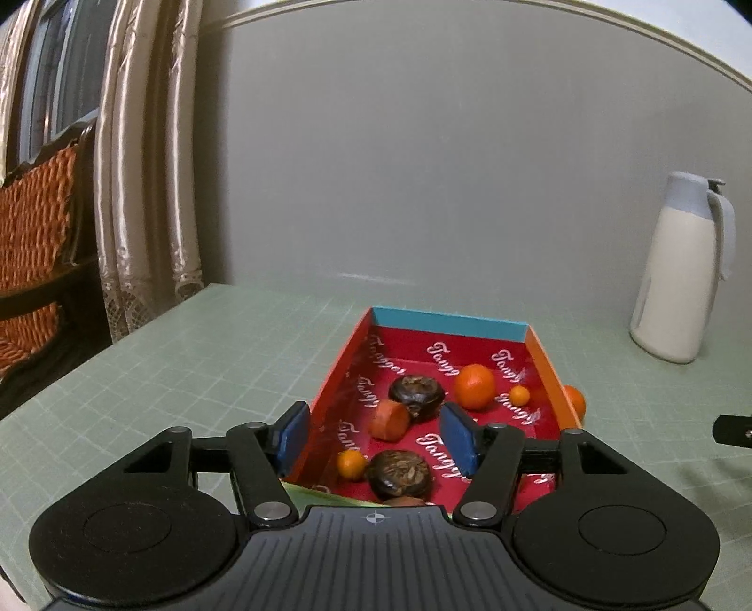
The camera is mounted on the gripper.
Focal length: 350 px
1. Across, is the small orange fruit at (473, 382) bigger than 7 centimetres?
nope
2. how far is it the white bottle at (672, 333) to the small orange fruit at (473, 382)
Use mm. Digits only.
339
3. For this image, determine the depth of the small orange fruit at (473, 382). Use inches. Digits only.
10.8
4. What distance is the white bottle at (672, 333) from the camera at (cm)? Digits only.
35.4
